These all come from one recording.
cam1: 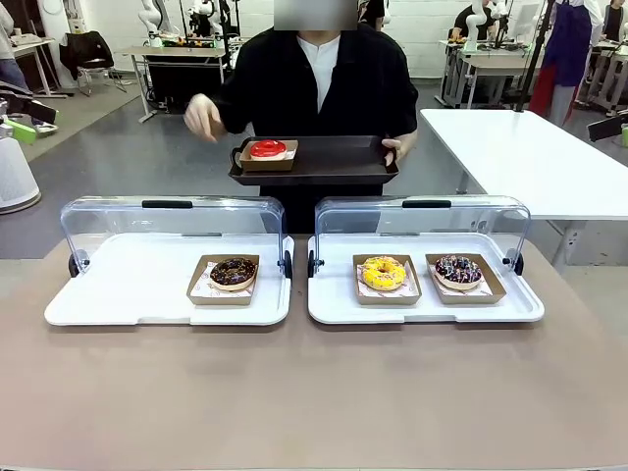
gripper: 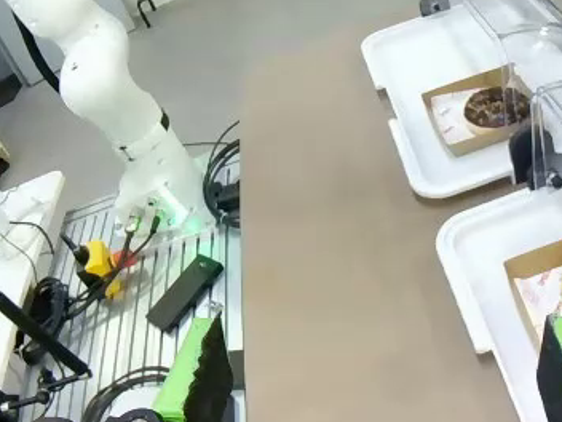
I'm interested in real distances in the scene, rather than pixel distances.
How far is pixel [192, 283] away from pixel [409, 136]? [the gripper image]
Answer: 44.3 centimetres
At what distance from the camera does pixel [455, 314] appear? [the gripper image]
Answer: 58.4 centimetres
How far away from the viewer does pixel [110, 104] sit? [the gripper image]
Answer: 91.8 centimetres
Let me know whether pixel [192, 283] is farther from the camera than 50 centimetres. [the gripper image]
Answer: yep
